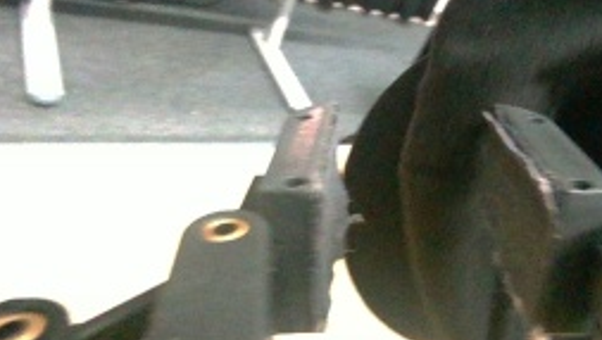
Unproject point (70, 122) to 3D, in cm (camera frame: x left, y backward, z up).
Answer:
(55.0, -131.7, 11.8)

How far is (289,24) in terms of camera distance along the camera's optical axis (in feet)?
6.746

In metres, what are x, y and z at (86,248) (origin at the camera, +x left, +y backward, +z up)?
(0.153, -0.402, -0.056)

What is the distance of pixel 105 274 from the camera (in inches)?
15.47

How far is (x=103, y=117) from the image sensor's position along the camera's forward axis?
1364 millimetres

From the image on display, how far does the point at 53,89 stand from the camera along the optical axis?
1.335m

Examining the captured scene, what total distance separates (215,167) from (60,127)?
0.922 metres

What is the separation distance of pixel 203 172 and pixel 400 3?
7.000ft

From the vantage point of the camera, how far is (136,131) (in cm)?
136.4

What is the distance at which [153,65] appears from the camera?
5.228 ft

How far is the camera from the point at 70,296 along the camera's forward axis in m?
0.374

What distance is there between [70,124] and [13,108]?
0.126 m

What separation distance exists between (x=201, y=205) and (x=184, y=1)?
5.476 ft

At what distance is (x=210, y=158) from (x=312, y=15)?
1.825 m

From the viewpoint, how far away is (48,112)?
51.79 inches

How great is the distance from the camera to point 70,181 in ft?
1.450

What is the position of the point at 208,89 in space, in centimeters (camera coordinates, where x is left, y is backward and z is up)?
(27.6, -160.1, 24.8)
